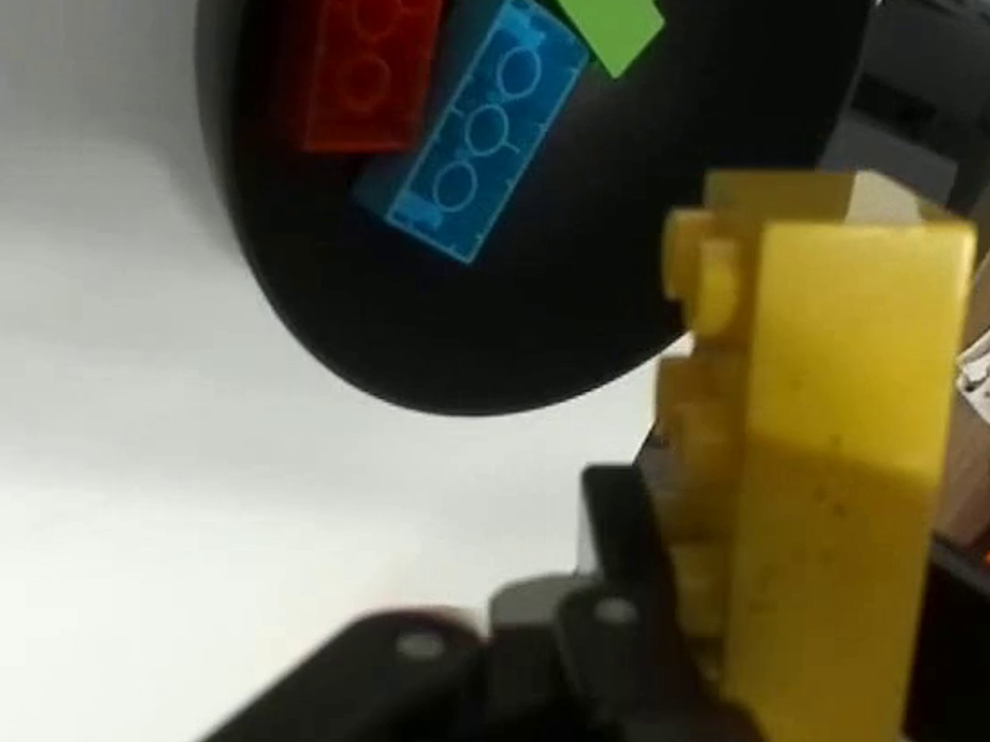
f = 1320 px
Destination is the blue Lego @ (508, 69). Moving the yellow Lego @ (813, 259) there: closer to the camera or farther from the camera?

farther

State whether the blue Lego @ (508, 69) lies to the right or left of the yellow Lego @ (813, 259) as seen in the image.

left

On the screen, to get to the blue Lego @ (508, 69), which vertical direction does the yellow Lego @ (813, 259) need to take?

up

